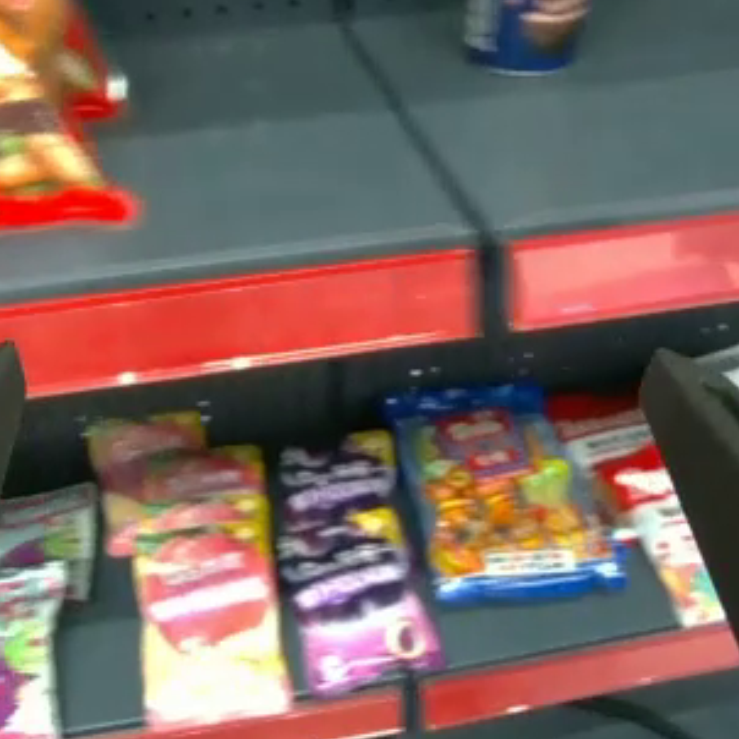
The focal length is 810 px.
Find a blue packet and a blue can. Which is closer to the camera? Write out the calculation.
Blue packet: at (519, 544), depth ≈ 67.7 cm
Blue can: at (510, 33), depth ≈ 46.2 cm
Depths: 46.2 < 67.7
Closer to the camera: blue can
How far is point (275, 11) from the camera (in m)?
0.548
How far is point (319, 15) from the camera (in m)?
0.553
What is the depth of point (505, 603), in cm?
66.8
